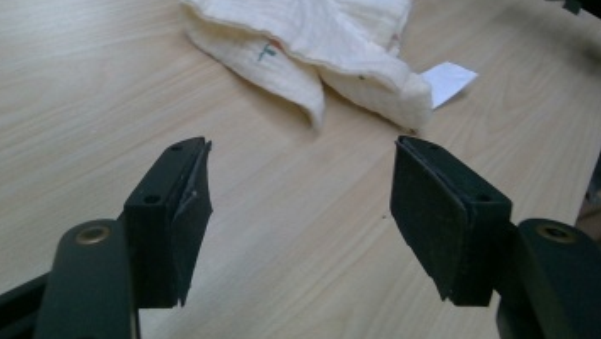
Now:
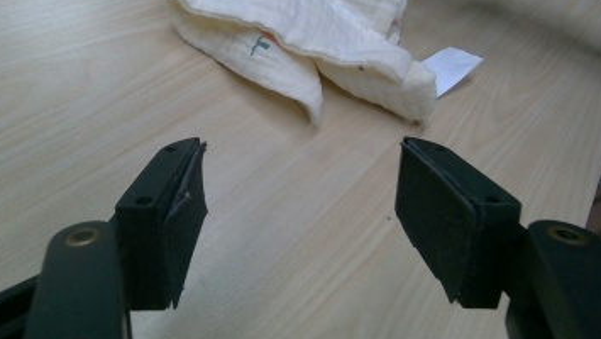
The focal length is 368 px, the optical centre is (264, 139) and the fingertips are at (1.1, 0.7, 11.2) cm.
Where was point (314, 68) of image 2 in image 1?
[317, 76]
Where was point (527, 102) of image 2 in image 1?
[519, 117]
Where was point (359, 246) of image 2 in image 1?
[355, 243]
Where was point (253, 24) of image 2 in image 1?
[261, 32]
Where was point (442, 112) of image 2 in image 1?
[437, 123]
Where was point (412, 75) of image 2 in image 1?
[409, 86]
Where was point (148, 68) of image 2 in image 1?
[160, 69]
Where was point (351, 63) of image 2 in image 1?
[352, 72]
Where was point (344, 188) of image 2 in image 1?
[342, 189]
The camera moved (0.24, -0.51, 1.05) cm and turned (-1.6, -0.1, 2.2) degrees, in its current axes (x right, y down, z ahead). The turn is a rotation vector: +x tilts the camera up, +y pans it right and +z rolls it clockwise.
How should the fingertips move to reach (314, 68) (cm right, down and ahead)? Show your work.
Same point in image 1: (317, 76)
Lens distortion: small
With the camera's turn undone = (317, 76) rotated by (1.6, 0.1, -2.2) degrees = (315, 63)
Disparity in y = 63 - 68 = -5 px, too small to triangulate
Depth by eye: about 21.4 cm
Right of the camera = (x - centre x) * depth / focal length = (314 - 264) * 21.4 / 368 = 2.9 cm
Down from the camera = (y - centre y) * depth / focal length = (68 - 139) * 21.4 / 368 = -4.1 cm
From the fingertips = (right, down, depth) - fingertips = (2.9, -4.1, 21.4) - (1.1, 0.7, 11.2) = (1.8, -4.8, 10.2) cm
Between the fingers? no
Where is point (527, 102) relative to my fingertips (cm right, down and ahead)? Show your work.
Same point in image 1: (519, 117)
Lens distortion: small
With the camera's turn undone = (519, 117) rotated by (1.6, 0.1, -2.2) degrees = (519, 97)
Disparity in x = 519 - 527 = -8 px, too small to triangulate
Depth by eye: about 26.8 cm
Right of the camera: about 19.4 cm
Down from the camera: about -2.8 cm
From the fingertips = (right, down, depth) - fingertips = (19.4, -2.8, 26.8) - (1.1, 0.7, 11.2) = (18.3, -3.5, 15.6) cm
Between the fingers? no
